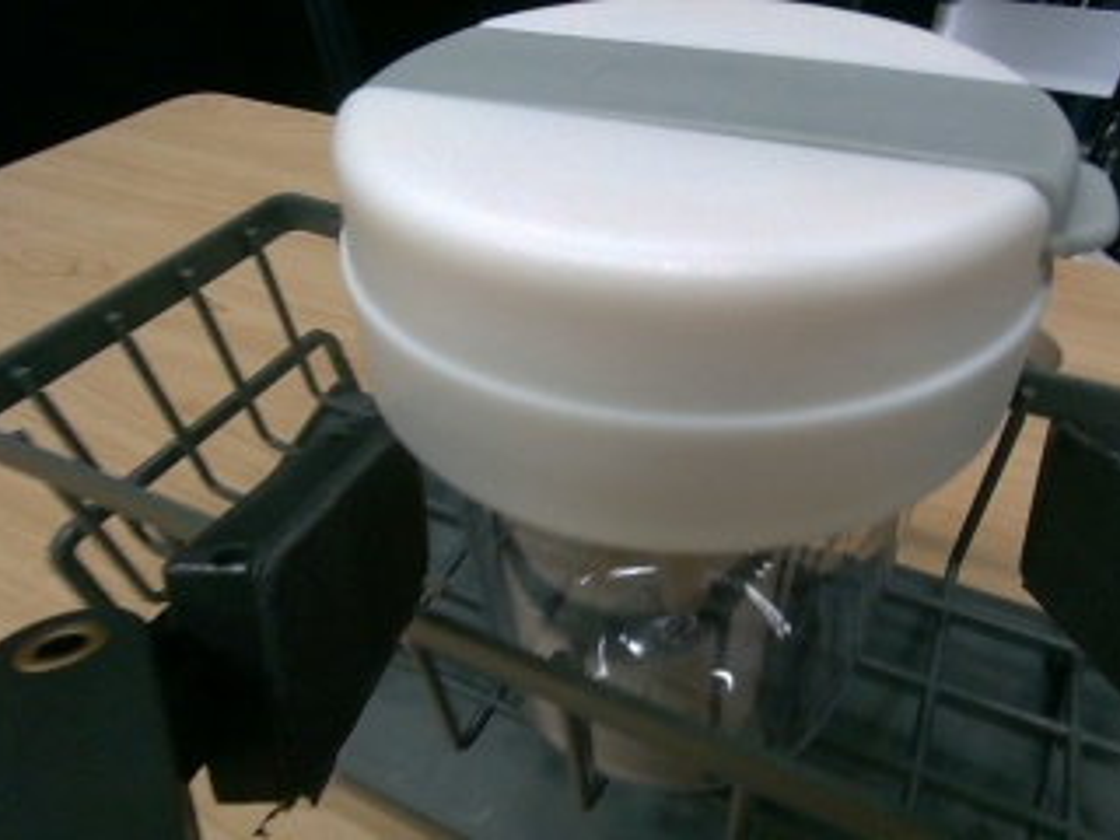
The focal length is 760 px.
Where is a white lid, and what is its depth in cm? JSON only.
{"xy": [698, 309], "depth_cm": 5.8}
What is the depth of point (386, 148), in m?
0.071
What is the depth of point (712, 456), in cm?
6.5
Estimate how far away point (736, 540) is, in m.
0.064
